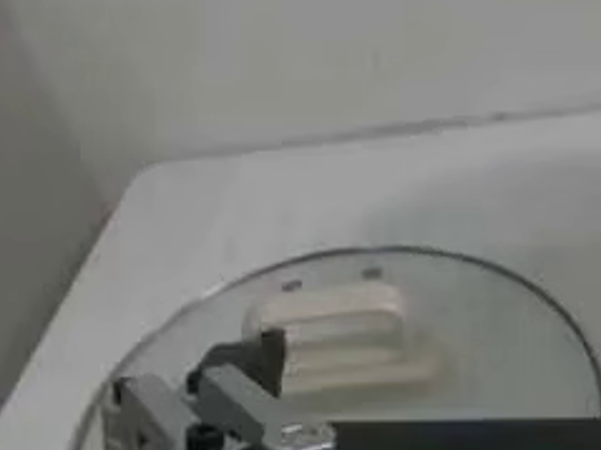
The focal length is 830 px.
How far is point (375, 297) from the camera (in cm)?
42.6
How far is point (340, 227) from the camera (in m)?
0.616
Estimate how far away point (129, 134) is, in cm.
74.8
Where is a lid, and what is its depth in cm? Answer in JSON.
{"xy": [428, 338], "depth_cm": 44.2}
